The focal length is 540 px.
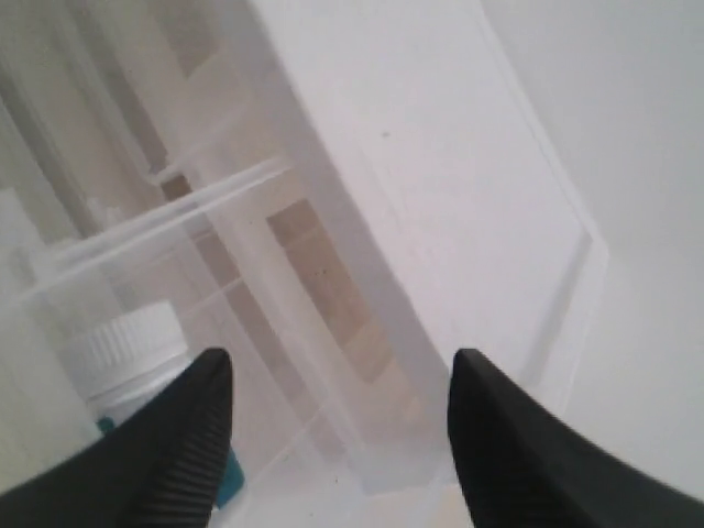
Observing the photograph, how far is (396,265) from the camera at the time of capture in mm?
195

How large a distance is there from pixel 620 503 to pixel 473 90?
0.27 metres

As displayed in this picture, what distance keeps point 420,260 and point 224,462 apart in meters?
0.11

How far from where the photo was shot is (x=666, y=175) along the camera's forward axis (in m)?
0.35

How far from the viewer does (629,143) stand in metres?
0.36

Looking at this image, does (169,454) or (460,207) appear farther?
(460,207)

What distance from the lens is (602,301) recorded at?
1.335 feet

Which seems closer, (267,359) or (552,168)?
(267,359)

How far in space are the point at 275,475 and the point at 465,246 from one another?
16.9 cm

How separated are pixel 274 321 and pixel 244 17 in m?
0.14

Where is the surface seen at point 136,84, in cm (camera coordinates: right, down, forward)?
(-9.5, -7.0, 24.3)

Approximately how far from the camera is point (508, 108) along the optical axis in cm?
34.3

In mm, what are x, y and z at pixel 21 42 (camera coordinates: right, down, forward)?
(-163, -99, 271)

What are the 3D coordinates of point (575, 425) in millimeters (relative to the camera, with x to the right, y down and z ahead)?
(187, 152, 454)

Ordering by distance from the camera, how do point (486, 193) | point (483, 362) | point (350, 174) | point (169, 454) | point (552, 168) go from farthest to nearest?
1. point (552, 168)
2. point (486, 193)
3. point (350, 174)
4. point (483, 362)
5. point (169, 454)

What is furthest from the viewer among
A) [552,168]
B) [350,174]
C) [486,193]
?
[552,168]

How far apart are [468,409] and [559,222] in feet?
0.87

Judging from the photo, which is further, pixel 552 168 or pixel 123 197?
pixel 552 168

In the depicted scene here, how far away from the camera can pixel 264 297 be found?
25.6 cm

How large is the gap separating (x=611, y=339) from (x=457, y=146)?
243 mm

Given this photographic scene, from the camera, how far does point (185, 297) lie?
0.911 feet

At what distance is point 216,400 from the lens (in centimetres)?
10.0

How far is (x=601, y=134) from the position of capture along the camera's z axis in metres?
0.36
